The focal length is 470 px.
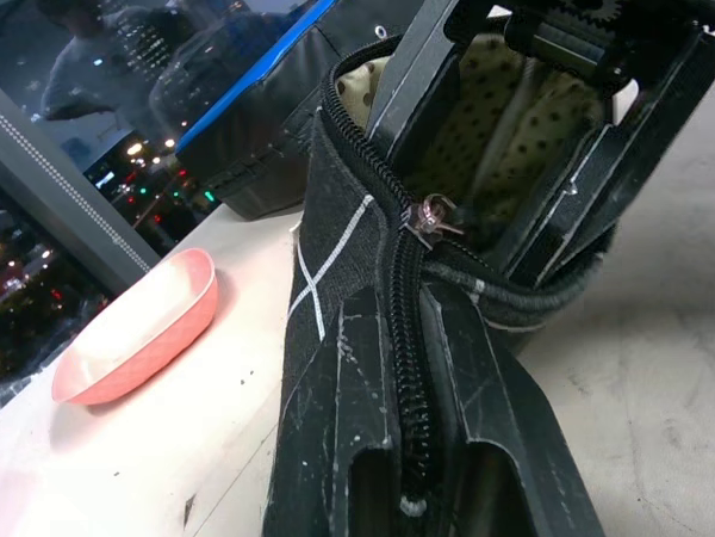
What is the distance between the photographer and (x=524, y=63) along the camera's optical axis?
0.413 feet

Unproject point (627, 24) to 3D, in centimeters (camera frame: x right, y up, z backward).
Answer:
(6.3, 5.7, -11.0)

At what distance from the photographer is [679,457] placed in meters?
0.124

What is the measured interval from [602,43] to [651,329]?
94 mm

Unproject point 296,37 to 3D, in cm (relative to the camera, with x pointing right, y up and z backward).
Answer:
(-4.8, 17.8, -36.3)

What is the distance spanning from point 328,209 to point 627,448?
0.354 ft

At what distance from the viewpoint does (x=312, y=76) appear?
14.10 inches

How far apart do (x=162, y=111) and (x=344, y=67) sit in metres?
1.043

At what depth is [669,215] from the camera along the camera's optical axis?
19.0cm

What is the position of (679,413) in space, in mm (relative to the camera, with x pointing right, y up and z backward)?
(92, -41, -132)

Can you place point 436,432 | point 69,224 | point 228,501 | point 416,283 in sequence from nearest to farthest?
point 436,432 → point 416,283 → point 228,501 → point 69,224

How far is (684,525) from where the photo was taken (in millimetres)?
112

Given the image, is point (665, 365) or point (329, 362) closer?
point (329, 362)

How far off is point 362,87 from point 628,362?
0.120m

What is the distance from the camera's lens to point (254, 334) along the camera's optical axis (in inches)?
12.18

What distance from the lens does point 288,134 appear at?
362 mm

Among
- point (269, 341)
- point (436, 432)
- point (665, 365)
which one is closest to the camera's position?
point (436, 432)

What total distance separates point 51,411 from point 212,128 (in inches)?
10.66

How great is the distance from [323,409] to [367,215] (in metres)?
0.052

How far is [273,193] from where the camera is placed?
0.419 metres

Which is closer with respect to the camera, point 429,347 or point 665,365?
point 429,347

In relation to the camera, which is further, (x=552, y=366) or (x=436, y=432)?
(x=552, y=366)

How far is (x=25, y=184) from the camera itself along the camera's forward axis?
1.899ft
